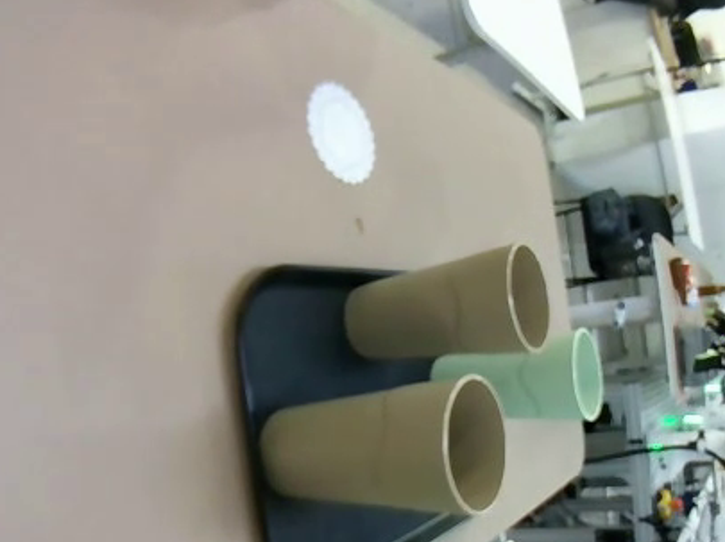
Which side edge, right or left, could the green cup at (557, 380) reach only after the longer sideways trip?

Left

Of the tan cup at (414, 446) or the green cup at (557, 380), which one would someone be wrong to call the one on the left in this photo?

The green cup

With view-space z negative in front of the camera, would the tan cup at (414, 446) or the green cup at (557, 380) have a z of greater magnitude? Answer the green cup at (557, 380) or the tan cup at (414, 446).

The green cup

